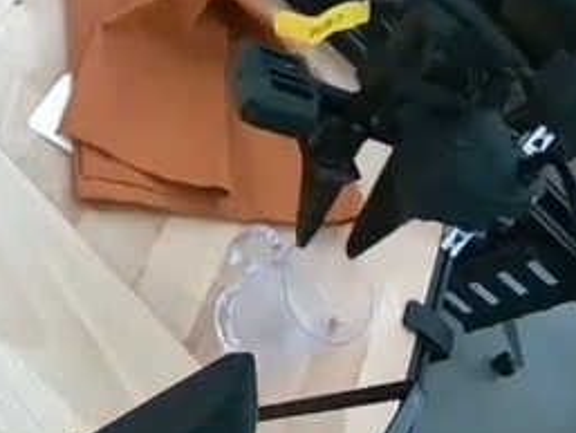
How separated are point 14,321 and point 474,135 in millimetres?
243

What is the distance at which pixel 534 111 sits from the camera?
0.279 metres

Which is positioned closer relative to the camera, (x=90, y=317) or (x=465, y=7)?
(x=465, y=7)

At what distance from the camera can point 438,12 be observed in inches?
12.60

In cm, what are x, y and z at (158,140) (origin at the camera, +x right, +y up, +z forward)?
(-8.6, 5.1, 51.5)

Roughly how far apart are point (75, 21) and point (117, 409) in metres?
0.268

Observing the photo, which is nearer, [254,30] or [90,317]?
[90,317]

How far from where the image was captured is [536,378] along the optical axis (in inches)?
77.46

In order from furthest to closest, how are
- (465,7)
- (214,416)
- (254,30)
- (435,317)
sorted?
(435,317) → (254,30) → (465,7) → (214,416)

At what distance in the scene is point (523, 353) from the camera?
197.6cm

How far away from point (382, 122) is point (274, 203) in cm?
22.3

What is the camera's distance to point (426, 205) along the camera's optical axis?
0.325 metres

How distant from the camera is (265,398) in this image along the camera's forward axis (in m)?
0.501

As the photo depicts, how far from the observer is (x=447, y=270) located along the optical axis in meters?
0.669

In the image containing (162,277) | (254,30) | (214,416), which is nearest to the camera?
(214,416)

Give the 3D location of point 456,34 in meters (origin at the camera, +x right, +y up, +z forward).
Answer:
(0.074, 0.079, 0.314)

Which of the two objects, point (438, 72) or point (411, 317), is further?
point (411, 317)

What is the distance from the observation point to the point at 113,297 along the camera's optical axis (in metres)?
0.416

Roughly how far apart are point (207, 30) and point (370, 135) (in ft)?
0.818

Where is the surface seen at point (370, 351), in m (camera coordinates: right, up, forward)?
(0.068, -0.108, 0.574)

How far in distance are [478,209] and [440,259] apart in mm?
350

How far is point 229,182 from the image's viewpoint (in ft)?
1.735

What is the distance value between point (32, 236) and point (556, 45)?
11.07 inches
